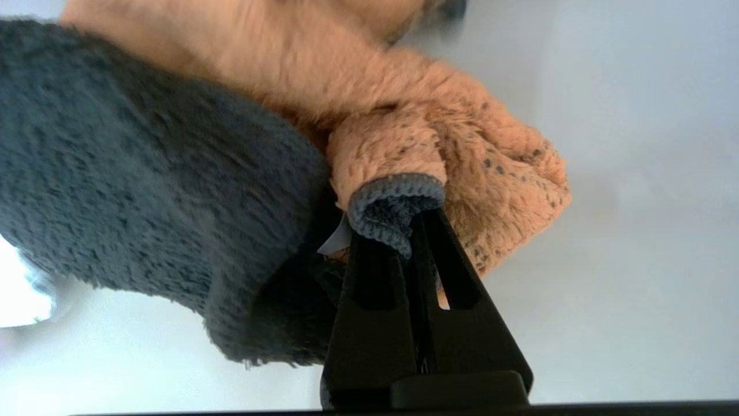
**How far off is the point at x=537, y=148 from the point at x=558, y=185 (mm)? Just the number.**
16

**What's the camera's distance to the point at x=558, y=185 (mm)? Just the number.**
131

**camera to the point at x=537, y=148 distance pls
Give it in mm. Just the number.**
128

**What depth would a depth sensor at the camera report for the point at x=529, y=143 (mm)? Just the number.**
127

